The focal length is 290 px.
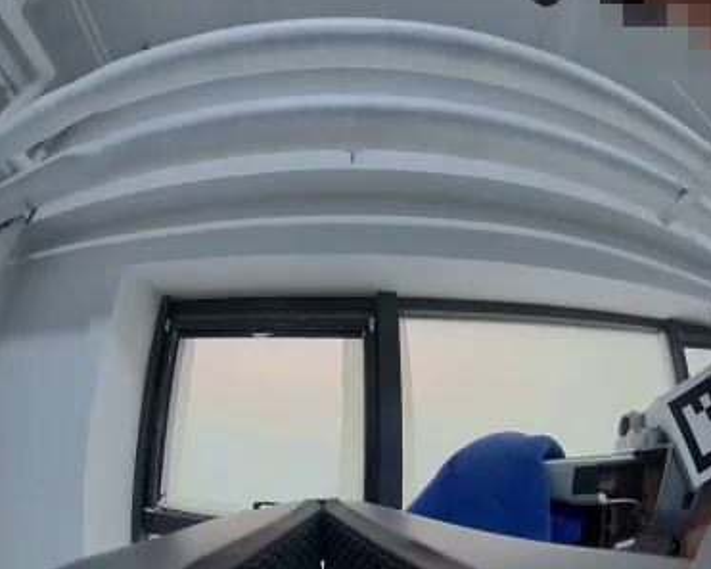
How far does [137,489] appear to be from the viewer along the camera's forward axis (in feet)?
2.216

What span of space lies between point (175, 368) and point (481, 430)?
1.253m

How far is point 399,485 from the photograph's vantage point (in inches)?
30.77

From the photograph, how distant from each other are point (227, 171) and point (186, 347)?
2.408ft

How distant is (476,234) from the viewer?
0.948m

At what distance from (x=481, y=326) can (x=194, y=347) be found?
4.026 feet

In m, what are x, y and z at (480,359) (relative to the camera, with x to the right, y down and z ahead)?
(0.517, 0.288, 1.128)

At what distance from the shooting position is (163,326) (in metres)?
1.015

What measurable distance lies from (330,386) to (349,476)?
1.134 feet

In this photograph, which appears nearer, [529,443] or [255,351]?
[529,443]

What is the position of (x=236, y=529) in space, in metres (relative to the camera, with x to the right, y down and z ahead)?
(-0.034, 0.070, 0.059)

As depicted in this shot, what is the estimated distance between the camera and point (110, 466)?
23.75 inches

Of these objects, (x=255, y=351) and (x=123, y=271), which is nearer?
(x=123, y=271)

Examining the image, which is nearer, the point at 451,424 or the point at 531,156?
the point at 531,156

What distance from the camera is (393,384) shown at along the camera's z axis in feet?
3.115

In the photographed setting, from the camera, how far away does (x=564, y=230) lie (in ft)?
3.114

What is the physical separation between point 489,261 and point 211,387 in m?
1.109

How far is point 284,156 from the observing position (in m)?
0.792

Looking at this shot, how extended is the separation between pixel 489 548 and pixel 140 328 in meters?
1.204

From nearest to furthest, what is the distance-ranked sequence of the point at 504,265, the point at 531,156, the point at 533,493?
the point at 533,493
the point at 531,156
the point at 504,265

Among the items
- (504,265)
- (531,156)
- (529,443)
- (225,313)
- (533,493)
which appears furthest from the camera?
(225,313)

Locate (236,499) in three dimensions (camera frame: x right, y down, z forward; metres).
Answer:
(-0.428, 0.767, 0.801)

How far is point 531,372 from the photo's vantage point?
1.115 m
